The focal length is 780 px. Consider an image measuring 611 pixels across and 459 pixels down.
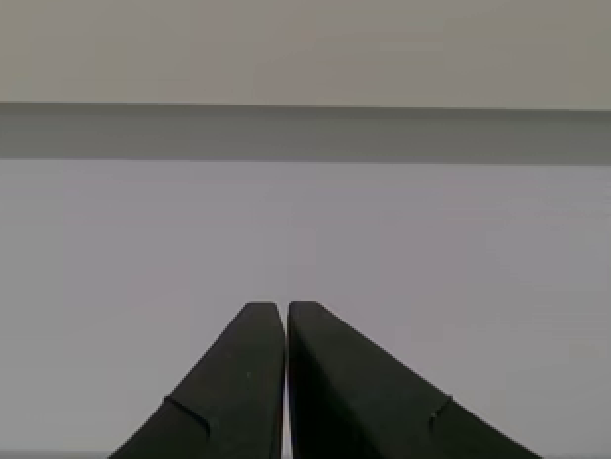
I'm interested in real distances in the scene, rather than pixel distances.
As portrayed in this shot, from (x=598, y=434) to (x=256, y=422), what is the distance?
665 mm

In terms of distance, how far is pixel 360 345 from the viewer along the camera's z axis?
0.090m

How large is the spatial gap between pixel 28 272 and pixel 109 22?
204 mm

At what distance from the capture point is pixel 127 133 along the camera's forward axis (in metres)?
0.525

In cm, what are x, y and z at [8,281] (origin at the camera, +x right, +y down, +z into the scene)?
(-21.9, 3.9, 55.4)

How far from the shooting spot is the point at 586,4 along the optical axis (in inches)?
19.30

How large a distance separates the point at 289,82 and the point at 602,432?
40.4 centimetres

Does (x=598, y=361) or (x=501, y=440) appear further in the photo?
(x=598, y=361)

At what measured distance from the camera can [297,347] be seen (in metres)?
0.090

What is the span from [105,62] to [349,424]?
42.5 cm

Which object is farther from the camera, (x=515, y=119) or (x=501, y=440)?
(x=515, y=119)

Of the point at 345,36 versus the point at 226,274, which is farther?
the point at 226,274

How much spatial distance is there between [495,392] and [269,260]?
0.216 m

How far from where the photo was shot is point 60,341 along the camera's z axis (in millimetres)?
577

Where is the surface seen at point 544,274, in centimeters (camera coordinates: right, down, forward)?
(17.7, 3.3, 60.9)

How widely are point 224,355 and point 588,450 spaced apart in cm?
66.1

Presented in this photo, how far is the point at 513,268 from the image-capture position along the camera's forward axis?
604 mm

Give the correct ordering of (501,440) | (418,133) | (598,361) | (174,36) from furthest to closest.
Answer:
(598,361)
(418,133)
(174,36)
(501,440)

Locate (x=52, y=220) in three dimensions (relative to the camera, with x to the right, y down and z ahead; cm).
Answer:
(-18.1, -0.6, 54.1)

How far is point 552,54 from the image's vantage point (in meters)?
0.499

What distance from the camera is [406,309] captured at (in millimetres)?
605

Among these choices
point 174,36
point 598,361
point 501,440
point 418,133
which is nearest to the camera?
point 501,440

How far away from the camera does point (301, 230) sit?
0.570m
